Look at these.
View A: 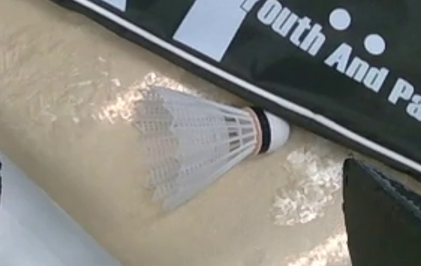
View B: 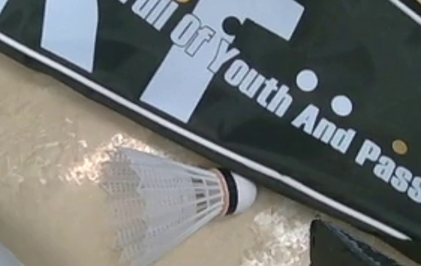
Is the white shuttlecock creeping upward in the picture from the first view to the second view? no
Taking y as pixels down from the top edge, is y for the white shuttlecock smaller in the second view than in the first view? no
